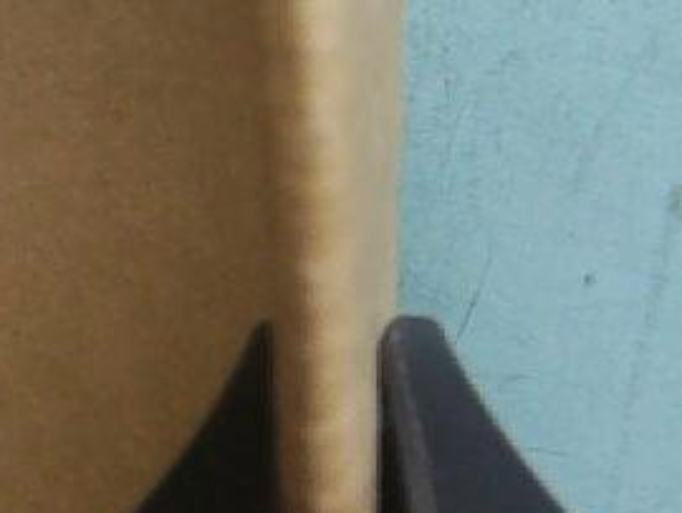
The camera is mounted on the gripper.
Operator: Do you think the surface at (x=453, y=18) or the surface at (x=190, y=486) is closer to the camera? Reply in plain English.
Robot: The surface at (x=190, y=486) sits closer.
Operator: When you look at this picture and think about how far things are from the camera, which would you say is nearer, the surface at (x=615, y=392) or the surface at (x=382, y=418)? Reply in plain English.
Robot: The surface at (x=382, y=418) is closest.
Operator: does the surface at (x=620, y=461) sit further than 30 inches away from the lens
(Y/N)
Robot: N
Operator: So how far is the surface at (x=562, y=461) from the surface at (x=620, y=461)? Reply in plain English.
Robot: Estimated: 0.7 inches.
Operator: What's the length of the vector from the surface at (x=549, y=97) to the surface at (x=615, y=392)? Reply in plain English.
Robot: I'd say 3.7 inches.
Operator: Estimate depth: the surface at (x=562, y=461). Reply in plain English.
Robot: Estimated at 15.4 inches.
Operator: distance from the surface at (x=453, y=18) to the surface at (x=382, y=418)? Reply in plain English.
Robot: Close to 12.6 inches.
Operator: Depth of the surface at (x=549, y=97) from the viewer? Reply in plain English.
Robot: 15.8 inches or so.
